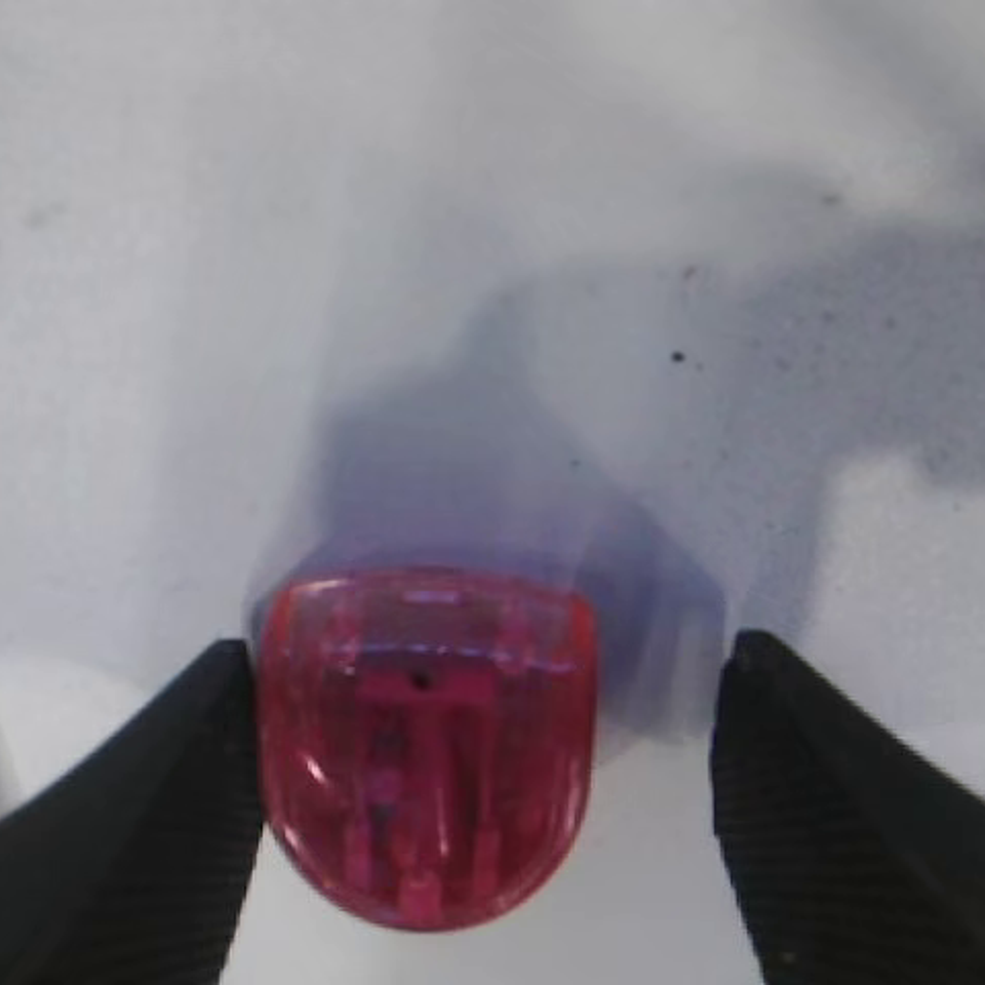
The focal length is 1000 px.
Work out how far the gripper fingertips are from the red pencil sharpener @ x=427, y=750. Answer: Looks like 15mm.
